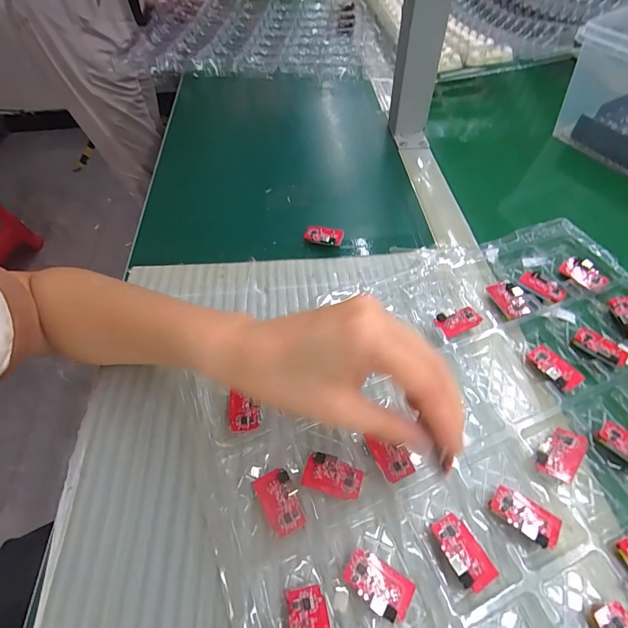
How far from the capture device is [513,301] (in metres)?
0.308

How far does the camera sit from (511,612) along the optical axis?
0.199 meters

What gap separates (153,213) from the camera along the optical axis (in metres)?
0.883

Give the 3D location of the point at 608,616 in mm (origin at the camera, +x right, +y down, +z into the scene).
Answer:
(149, 154, 190)

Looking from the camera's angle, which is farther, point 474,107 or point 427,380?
point 474,107

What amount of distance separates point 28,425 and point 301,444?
1.183 m

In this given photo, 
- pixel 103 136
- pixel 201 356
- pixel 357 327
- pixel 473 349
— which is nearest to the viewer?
pixel 357 327

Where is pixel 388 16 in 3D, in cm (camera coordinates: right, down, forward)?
(13.3, -53.4, 67.4)

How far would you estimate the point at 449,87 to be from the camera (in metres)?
0.641

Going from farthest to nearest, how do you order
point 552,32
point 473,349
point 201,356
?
point 552,32 → point 473,349 → point 201,356

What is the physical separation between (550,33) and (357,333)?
67.6 cm

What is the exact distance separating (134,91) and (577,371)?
3.504ft

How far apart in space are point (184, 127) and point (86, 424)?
1.956 feet

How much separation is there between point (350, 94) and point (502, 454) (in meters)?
0.539

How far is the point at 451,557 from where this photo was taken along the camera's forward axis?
20.3cm

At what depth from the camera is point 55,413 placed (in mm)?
1109

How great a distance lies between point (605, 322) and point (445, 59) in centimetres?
43.0

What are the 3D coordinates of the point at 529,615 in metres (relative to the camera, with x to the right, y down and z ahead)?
(0.114, 0.159, 0.198)

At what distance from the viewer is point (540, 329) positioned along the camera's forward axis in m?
0.302

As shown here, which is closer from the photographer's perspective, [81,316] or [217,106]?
[81,316]

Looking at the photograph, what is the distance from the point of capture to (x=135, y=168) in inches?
40.02

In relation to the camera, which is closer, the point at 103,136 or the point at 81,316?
the point at 81,316

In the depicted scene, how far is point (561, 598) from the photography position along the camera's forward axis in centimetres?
20.1
